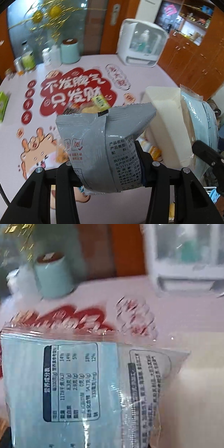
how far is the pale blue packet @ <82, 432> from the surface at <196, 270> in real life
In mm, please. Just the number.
574
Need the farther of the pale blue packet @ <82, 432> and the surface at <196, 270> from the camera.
surface at <196, 270>
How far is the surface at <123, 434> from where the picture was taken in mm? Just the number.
95
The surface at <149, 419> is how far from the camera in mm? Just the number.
101
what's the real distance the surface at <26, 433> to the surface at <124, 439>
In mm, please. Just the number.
46
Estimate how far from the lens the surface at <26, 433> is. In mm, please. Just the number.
90
